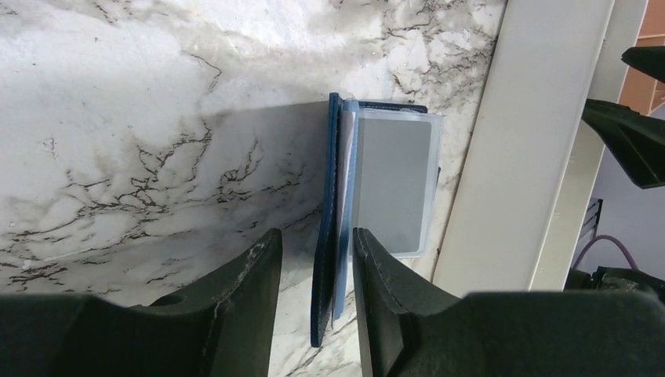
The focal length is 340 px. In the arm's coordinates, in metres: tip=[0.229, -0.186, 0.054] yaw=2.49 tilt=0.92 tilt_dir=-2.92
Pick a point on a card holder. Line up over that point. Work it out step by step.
Card holder: pixel (323, 283)
Spot straight below the gripper: (319, 235)
Error right in the image ≈ -0.009 m
Error up in the image ≈ -0.014 m
Image right, in the arm's axes = (cos(yaw), sin(yaw)) = (cos(2.49), sin(2.49)) = (-0.795, 0.606)
Image up, in the arm's axes = (-sin(yaw), cos(yaw)) = (-0.606, -0.795)
Move = error right · image right + error up · image up = -0.009 · (-0.795, 0.606) + (-0.014) · (-0.606, -0.795) = (0.016, 0.006) m
Goal = tip + move = (0.229, -0.186) + (0.016, 0.006) = (0.245, -0.180) m
Distance to move = √(0.016² + 0.006²) = 0.017 m
Lined up to begin with (within 0.02 m)? 0.017 < 0.02, so yes
